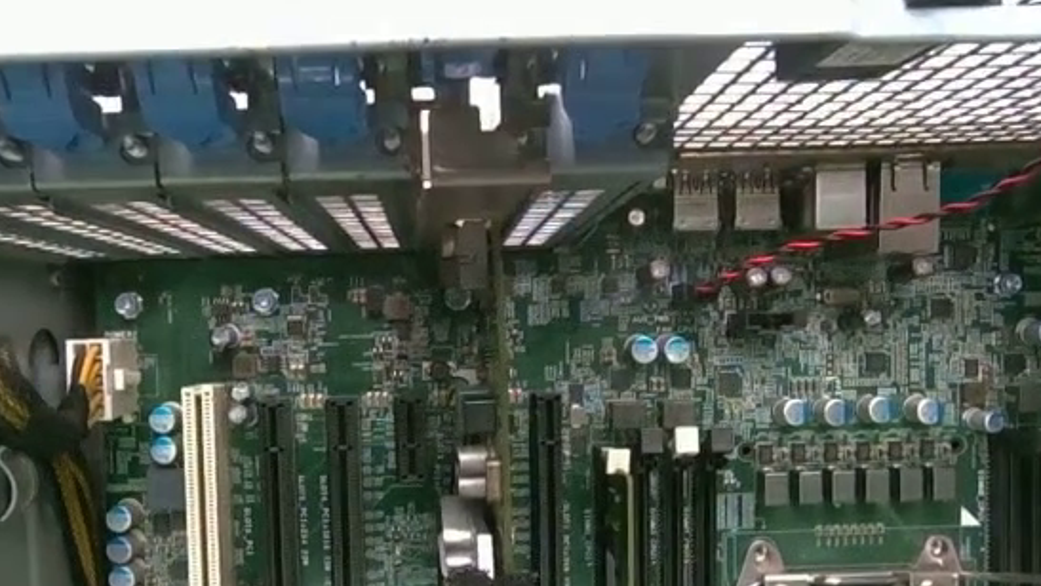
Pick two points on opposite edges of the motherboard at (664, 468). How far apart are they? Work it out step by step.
Actual size ≈ 27.6 cm
Edge pixels: (104, 441), (990, 484)
Size in pixels = √((990 - 104)² + (484 - 441)²) = 887 px
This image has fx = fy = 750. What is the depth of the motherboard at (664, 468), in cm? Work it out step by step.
Depth = focal length × actual size / size in pixels = 750 × 27.6 / 887 = 23.3 cm
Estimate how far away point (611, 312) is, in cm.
23.0
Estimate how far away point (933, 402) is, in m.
0.223
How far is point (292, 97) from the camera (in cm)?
10.6
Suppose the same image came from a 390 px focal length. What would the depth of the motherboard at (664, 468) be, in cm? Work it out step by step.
Depth = focal length × actual size / size in pixels = 390 × 27.6 / 887 = 12.1 cm
